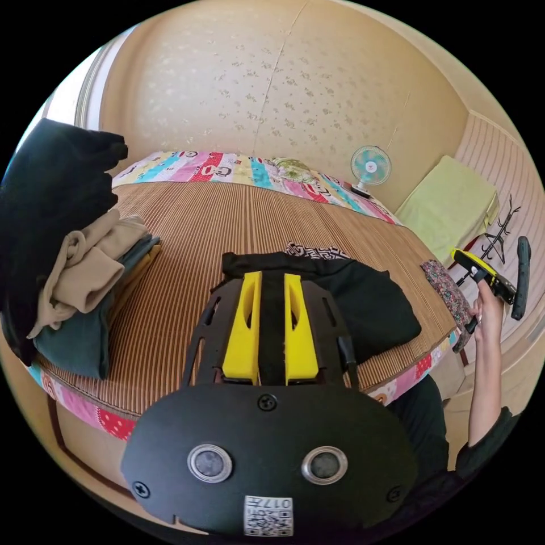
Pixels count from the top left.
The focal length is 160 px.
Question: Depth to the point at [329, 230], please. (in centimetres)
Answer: 66.3 cm

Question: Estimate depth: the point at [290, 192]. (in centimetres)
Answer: 88.6 cm

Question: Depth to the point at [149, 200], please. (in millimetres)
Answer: 505 mm

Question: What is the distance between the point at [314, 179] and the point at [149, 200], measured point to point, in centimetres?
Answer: 115.9 cm

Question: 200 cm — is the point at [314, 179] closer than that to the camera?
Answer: yes

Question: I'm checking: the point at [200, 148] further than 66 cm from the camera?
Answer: yes

